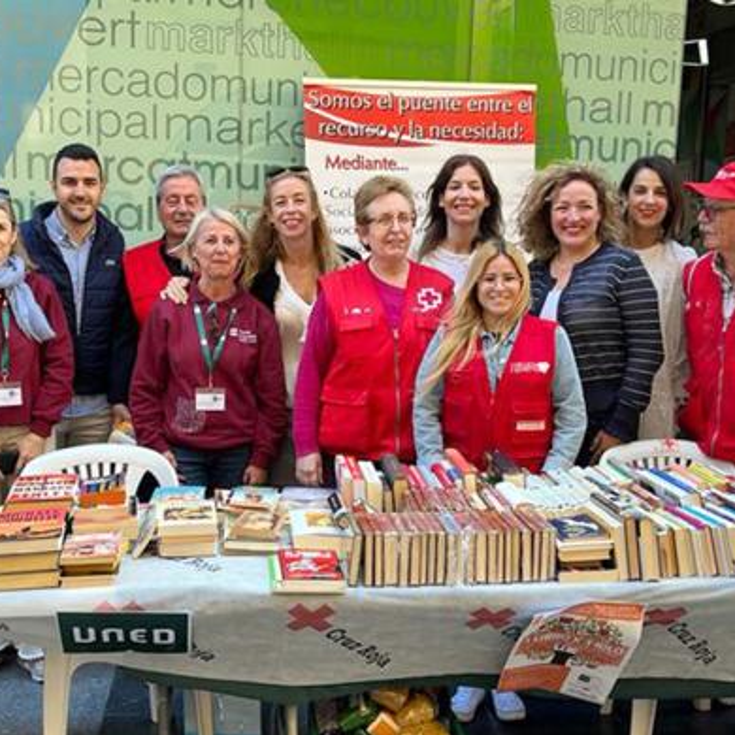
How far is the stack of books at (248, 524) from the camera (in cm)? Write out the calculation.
Edges: (251, 486), (251, 554)
Real size ≈ 16.5 cm
Size in the image = 554 − 486 = 68 px
Focal length ≈ 1070 px
Distance from the camera = focal length × real size ÷ size in the image = 1070 × 16.5 ÷ 68 = 259.6 cm
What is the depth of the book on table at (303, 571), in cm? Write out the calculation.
Edges: (270, 571), (344, 571)
Real size ≈ 16.4 cm
Size in the image = 344 − 270 = 74 px
Distance from the camera = focal length × real size ÷ size in the image = 1070 × 16.4 ÷ 74 = 237.1 cm
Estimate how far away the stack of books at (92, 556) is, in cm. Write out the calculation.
Edges: (59, 558), (123, 558)
Real size ≈ 14.1 cm
Size in the image = 123 − 59 = 64 px
Distance from the camera = focal length × real size ÷ size in the image = 1070 × 14.1 ÷ 64 = 235.7 cm
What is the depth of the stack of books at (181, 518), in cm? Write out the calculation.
Edges: (183, 486), (183, 558)
Real size ≈ 17.1 cm
Size in the image = 558 − 486 = 72 px
Distance from the camera = focal length × real size ÷ size in the image = 1070 × 17.1 ÷ 72 = 254.1 cm
